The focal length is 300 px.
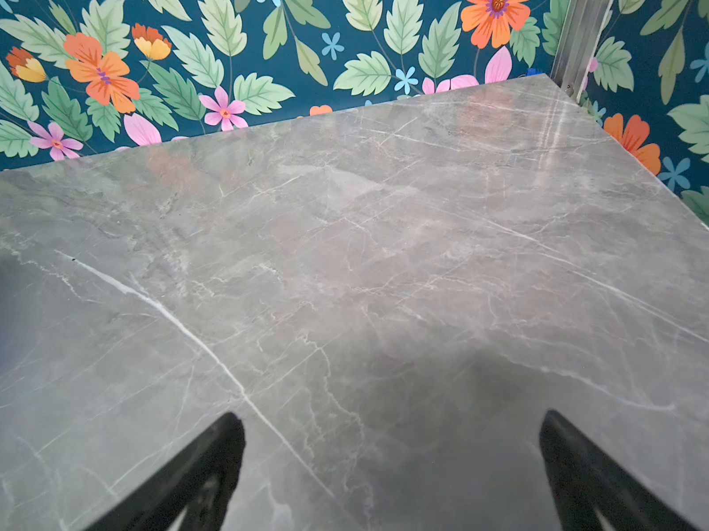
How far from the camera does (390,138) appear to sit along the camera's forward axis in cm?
31.9

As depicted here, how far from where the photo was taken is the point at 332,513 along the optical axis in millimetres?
144

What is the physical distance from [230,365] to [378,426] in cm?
10.2

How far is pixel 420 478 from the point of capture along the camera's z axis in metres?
0.14

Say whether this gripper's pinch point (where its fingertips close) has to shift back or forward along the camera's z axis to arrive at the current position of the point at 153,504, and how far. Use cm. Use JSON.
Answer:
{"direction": "back", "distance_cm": 2.8}

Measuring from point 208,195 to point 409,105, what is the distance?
0.815ft

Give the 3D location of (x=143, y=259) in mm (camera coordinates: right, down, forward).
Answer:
(-183, -6, 284)

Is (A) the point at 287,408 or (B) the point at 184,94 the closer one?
(A) the point at 287,408

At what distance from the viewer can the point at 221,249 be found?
269 mm

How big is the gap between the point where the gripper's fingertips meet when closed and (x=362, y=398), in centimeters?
7.8

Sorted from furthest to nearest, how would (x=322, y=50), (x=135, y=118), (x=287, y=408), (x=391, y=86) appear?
(x=135, y=118) → (x=391, y=86) → (x=322, y=50) → (x=287, y=408)

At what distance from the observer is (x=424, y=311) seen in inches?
7.54

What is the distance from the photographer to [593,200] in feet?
0.69

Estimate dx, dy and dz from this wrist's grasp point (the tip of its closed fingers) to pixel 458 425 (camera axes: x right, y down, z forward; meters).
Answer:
(0.044, 0.029, 0.055)

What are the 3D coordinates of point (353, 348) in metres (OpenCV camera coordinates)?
(0.001, 0.048, 0.189)

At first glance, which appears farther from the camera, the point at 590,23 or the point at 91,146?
the point at 91,146

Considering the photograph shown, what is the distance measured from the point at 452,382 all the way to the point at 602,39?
408mm

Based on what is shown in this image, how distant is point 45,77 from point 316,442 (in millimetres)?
528

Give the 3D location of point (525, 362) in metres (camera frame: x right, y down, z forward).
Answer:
(0.096, 0.051, 0.159)

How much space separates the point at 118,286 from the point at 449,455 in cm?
28.0

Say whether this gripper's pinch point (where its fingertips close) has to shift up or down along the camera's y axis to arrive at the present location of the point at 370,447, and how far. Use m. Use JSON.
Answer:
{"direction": "down", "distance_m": 0.039}

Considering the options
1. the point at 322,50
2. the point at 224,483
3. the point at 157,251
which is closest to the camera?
the point at 224,483

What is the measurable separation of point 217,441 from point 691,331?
232 millimetres

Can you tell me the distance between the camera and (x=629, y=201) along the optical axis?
0.670ft

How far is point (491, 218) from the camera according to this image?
22.4 cm

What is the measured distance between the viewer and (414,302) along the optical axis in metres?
0.20

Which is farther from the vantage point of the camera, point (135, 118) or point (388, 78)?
point (135, 118)
